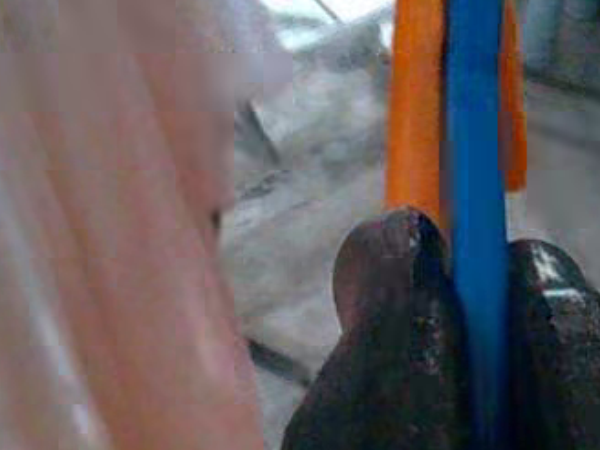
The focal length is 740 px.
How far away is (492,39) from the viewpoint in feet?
0.302

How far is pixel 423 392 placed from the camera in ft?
0.199

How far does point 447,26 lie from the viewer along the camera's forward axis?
0.332 feet

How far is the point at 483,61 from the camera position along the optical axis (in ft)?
0.299

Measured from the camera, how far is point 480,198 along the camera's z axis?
0.081m

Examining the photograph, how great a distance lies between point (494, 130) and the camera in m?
0.087

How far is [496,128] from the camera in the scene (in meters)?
0.087

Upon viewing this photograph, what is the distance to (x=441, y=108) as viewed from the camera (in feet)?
0.312
